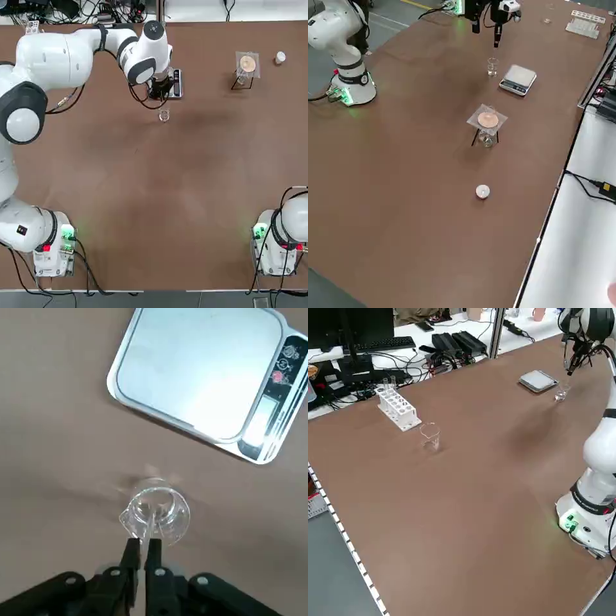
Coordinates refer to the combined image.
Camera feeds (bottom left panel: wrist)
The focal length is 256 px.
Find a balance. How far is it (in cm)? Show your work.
Location: (210, 374)
Edge pixels: (128, 325), (302, 403)
Apparent span = √((302 - 128)² + (403 - 325)²) = 191 px
Physical span ≈ 20.2 cm
Distance from the camera = focal length × physical span / apparent span = 256 × 20.2 / 191 = 27.1 cm
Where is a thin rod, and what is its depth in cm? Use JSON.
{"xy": [153, 520], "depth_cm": 25.0}
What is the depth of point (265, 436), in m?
0.282
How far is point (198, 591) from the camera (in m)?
0.099
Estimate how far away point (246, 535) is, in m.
0.319
